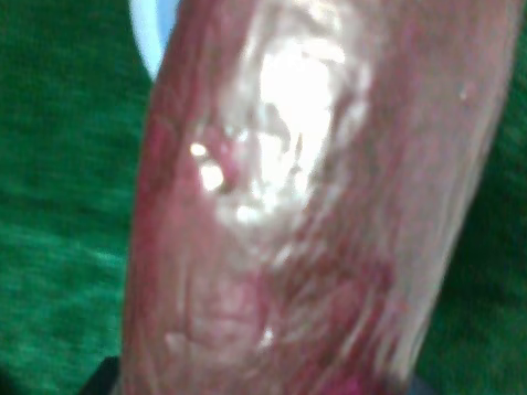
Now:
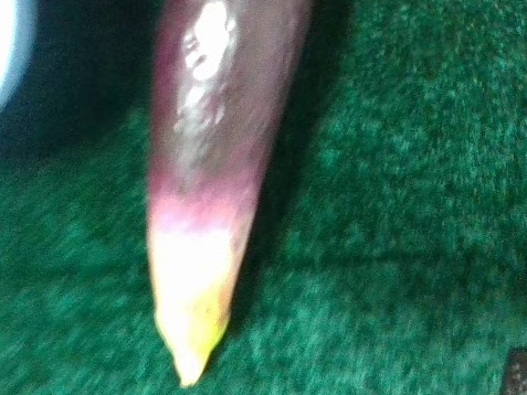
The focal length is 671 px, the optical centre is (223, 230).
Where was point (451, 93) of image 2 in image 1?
out of view
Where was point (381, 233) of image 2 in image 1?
out of view
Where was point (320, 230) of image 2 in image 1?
out of view
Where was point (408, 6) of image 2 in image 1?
out of view
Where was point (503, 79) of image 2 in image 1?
out of view
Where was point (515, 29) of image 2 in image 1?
out of view
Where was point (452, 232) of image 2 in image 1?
out of view
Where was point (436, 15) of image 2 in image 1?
out of view
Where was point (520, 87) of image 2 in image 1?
out of view
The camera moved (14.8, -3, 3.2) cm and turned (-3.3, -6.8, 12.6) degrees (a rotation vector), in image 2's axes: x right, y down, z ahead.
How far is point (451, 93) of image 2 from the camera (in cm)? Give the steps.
Match in image 1: out of view, so can't triangulate
Depth ≈ 25.2 cm
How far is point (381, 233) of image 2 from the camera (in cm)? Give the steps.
Match in image 1: out of view, so can't triangulate
Depth ≈ 26.7 cm
